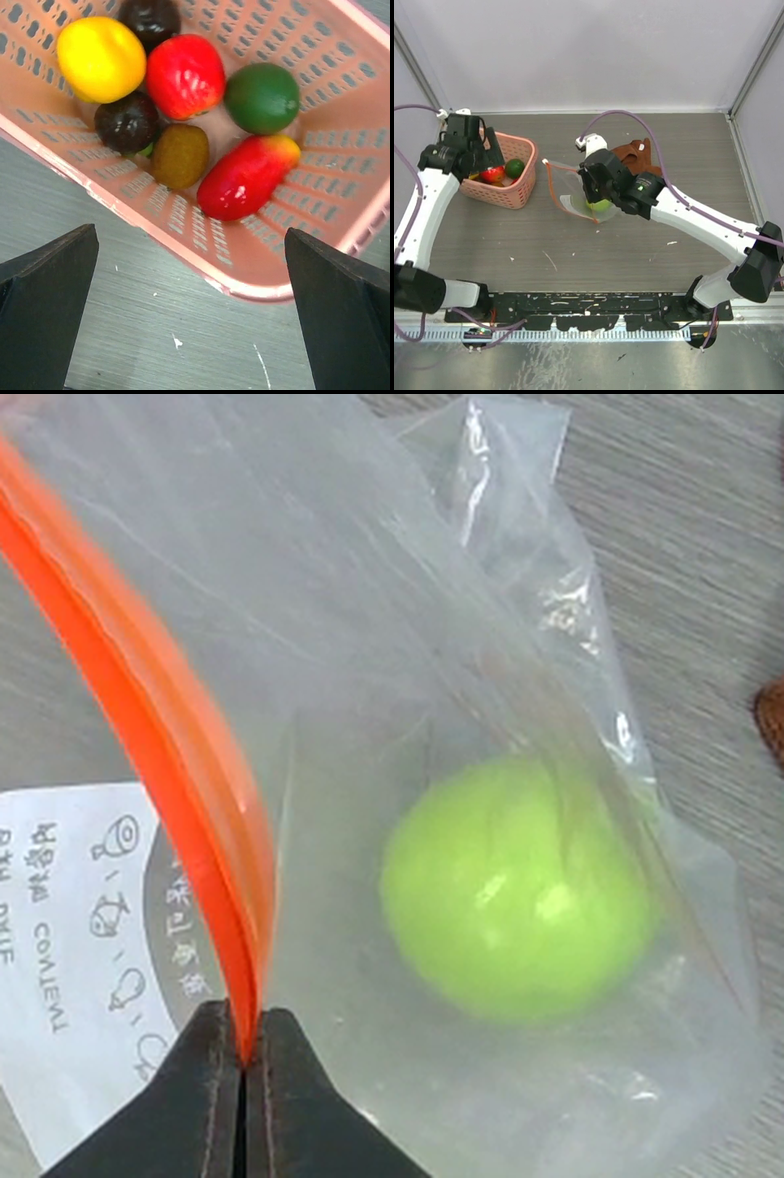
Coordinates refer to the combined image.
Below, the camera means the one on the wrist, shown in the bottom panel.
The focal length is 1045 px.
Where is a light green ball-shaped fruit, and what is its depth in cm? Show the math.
Location: (520, 893)
Edges: (446, 781), (579, 1011)
Size in the image = √((579 - 446)² + (1011 - 781)²) = 266 px
True size ≈ 8.7 cm
Distance = focal length × true size / size in the image = 1045 × 8.7 / 266 = 34.2 cm
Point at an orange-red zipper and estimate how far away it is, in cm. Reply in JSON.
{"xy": [101, 628], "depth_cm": 12.4}
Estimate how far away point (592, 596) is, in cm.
34.8
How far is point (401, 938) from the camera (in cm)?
34.6
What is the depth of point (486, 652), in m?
0.350
